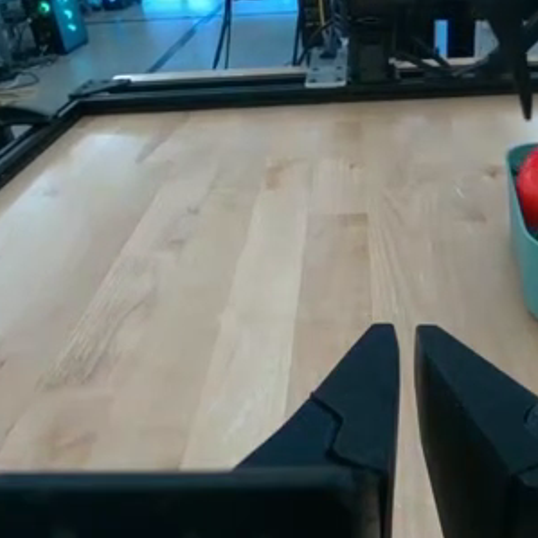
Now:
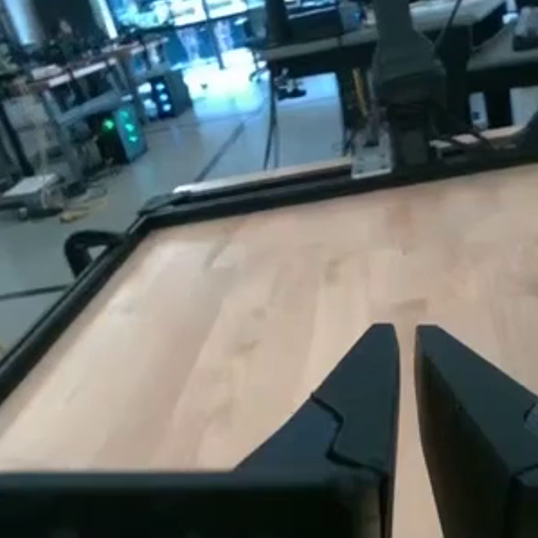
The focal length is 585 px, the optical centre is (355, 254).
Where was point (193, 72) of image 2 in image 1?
out of view
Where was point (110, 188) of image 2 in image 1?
[43, 77]
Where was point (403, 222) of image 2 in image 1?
[353, 136]
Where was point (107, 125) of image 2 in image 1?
[43, 7]
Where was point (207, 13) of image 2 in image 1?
out of view
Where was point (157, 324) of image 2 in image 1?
[82, 211]
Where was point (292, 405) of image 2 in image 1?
[219, 303]
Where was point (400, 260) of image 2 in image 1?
[345, 173]
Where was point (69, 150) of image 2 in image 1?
out of view
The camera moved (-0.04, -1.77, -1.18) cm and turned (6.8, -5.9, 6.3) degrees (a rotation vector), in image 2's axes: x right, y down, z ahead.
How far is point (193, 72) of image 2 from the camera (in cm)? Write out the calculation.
Match in image 1: out of view, so can't triangulate
Estimated depth: about 480.6 cm
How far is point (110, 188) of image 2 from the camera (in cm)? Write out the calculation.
Match in image 1: (43, 77)
Lens distortion: small
With the camera's turn undone = (43, 77) rotated by (-6.8, 5.9, -6.3) degrees = (111, 186)
Parallax in y = 186 - 188 = -2 px, too small to triangulate
Estimated depth: about 384.1 cm
